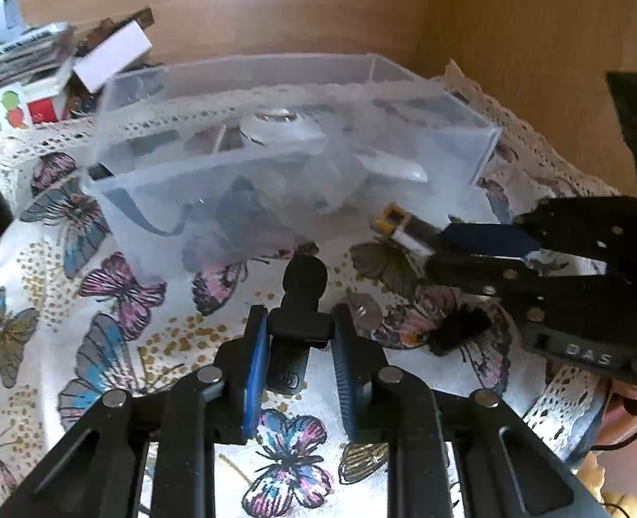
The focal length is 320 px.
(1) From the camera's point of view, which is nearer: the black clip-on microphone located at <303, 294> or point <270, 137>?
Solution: black clip-on microphone located at <303, 294>
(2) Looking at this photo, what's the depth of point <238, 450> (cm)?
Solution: 11.3
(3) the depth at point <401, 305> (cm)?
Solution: 17.3
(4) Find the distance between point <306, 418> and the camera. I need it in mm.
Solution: 127
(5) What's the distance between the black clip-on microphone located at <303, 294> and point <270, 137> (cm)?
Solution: 13.2
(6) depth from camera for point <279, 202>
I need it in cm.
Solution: 15.3
